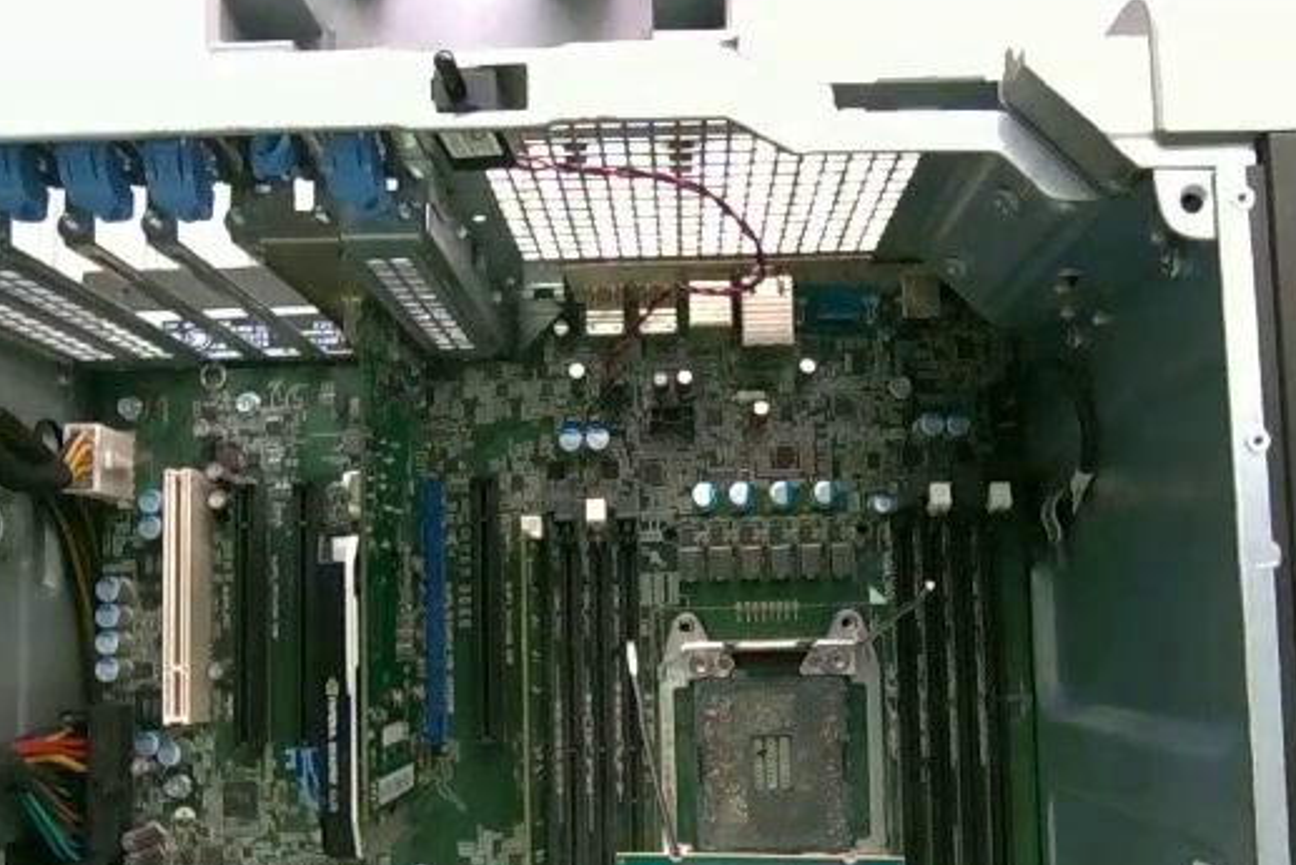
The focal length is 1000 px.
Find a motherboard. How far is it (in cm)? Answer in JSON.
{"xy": [560, 585], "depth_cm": 34.0}
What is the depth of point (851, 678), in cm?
34.0
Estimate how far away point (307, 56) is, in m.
0.20
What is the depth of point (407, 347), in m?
0.31
